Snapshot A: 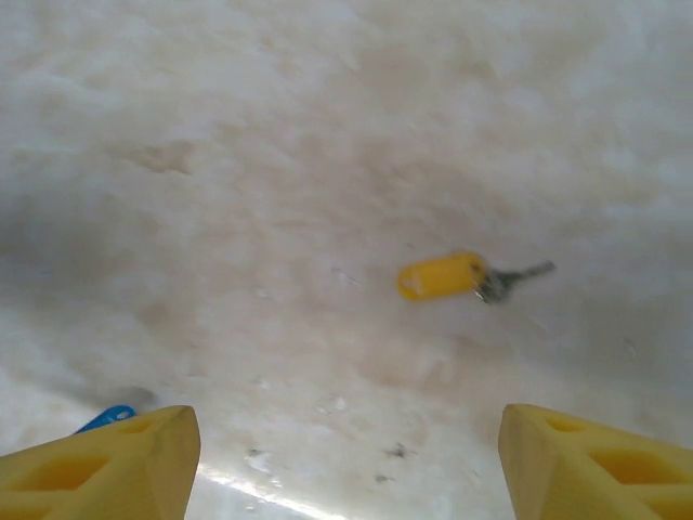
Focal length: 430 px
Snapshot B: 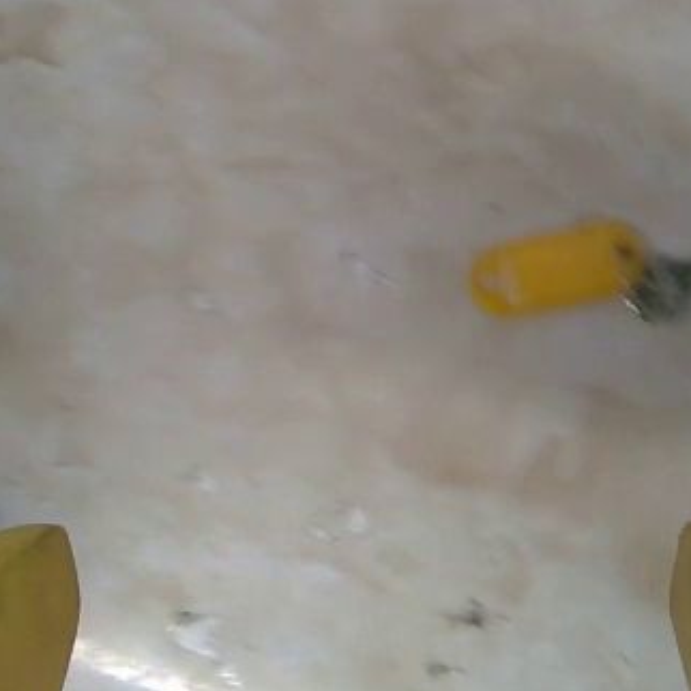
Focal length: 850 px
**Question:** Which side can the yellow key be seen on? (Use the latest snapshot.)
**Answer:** right

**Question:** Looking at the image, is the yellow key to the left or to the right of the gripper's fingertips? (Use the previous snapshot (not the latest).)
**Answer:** right

